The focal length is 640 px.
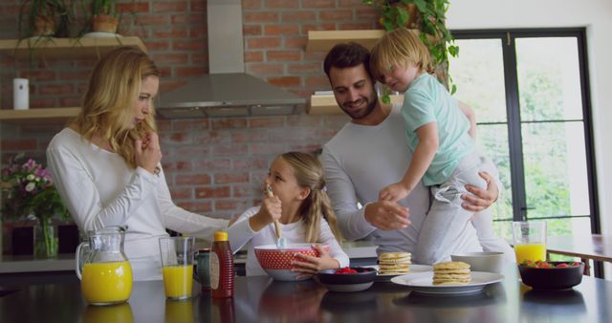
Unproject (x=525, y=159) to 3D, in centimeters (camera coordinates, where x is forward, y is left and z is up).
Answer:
(490, -169, 2)

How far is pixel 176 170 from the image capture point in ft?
12.9

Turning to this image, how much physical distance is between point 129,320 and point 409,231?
1.04m

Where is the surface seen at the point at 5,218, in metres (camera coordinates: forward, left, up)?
(3.57, 1.68, -0.32)

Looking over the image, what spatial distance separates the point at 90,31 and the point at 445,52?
2.11 meters

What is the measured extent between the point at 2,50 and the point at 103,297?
2904mm

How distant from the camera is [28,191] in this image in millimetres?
3426

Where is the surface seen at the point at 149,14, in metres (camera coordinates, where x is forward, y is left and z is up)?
(4.00, 0.98, 0.92)

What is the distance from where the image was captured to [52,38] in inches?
143

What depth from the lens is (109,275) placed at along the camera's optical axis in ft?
4.38

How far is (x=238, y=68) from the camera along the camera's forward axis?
3.84m

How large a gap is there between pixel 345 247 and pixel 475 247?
1.35 metres

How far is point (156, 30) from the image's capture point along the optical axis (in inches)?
157

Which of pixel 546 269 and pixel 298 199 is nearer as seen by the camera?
pixel 546 269

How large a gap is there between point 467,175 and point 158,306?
3.77ft

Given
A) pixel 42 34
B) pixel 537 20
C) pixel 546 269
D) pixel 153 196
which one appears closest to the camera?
pixel 546 269

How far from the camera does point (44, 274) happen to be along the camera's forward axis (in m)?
3.19

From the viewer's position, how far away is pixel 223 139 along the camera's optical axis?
396 centimetres

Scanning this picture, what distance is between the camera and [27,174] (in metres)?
3.44

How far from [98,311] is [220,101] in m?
2.32

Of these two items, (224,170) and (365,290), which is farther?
(224,170)

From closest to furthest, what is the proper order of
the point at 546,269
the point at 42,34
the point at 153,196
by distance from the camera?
1. the point at 546,269
2. the point at 153,196
3. the point at 42,34

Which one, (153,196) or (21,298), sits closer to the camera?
(21,298)
